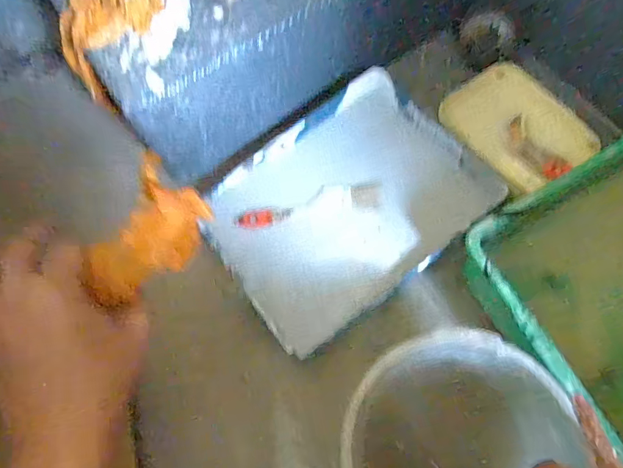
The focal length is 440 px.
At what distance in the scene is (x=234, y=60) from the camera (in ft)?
1.884

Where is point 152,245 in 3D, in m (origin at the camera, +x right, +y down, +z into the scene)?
(-0.106, 0.008, 0.295)

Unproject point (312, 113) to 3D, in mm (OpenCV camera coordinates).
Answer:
(2, -187, 683)

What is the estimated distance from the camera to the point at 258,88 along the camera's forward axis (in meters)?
0.627

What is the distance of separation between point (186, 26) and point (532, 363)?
56.3 centimetres

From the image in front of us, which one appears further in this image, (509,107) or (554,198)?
(509,107)

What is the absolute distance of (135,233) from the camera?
0.287 m

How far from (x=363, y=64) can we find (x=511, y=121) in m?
0.236

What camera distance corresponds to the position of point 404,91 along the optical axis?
26.60 inches

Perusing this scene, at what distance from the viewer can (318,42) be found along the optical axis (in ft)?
2.037

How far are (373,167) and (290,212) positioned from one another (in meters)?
0.141

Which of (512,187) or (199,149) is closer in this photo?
(512,187)

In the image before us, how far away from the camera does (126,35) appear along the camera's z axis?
0.572 metres

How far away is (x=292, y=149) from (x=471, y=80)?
0.941 ft

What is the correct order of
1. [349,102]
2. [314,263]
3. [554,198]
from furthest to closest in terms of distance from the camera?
[349,102] → [314,263] → [554,198]

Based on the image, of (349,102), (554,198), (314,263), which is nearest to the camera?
(554,198)

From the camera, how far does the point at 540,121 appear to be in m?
0.629

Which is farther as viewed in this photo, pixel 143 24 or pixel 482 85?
pixel 482 85

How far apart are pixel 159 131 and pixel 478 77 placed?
1.537 feet

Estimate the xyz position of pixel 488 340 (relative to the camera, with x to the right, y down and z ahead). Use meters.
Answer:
(0.170, 0.102, 0.421)

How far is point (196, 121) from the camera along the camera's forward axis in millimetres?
618

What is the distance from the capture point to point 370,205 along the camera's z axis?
634mm

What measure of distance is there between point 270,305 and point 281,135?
0.855 ft
